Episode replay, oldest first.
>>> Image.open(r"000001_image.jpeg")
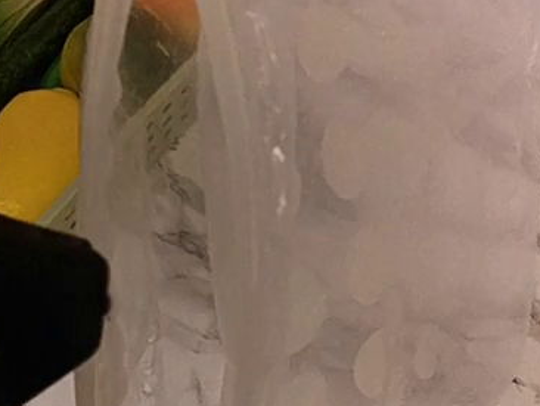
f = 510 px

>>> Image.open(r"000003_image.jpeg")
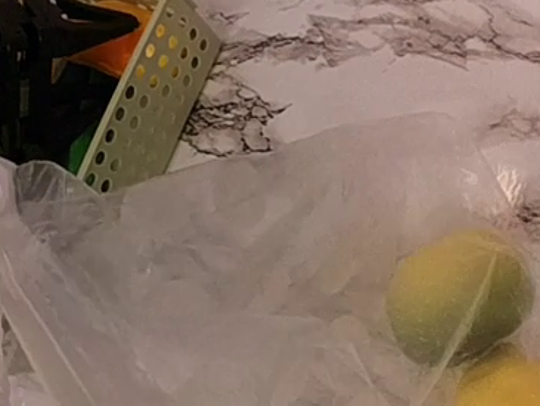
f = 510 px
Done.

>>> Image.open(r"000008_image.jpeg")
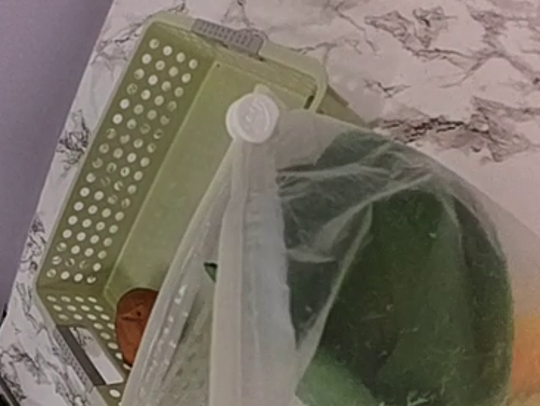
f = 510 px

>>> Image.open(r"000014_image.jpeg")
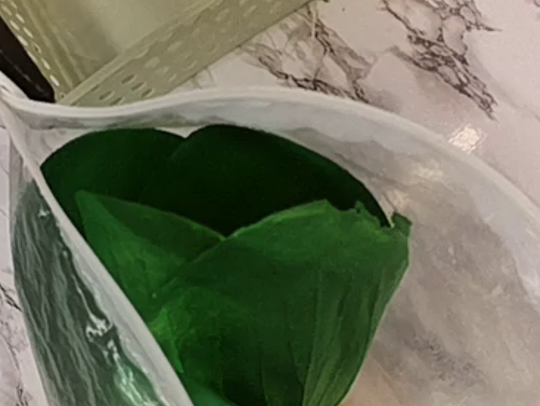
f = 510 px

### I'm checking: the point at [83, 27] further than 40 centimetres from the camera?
nope

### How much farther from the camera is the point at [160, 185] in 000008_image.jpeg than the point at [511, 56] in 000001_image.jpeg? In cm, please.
10.5 centimetres

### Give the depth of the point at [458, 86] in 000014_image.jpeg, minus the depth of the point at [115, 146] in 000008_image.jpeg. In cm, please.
-16.0 centimetres

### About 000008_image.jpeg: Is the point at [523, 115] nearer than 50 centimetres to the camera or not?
yep

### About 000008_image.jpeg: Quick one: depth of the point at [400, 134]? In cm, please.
roughly 35.0 centimetres

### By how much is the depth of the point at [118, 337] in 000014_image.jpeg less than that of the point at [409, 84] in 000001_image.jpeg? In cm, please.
25.3 centimetres

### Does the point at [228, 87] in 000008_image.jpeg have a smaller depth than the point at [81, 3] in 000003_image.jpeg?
nope

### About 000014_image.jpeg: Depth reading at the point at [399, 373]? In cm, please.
roughly 28.0 centimetres

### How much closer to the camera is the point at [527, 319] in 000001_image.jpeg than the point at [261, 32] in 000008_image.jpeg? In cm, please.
14.2 centimetres

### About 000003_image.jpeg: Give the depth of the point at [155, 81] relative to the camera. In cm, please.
roughly 32.3 centimetres

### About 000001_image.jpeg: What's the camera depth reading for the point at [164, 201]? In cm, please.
roughly 29.0 centimetres

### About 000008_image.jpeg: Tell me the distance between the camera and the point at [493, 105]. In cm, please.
roughly 31.3 centimetres

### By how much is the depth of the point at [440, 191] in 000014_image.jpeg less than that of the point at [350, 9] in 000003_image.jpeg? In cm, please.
5.4 centimetres

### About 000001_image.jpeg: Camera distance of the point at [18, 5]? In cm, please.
roughly 27.9 centimetres

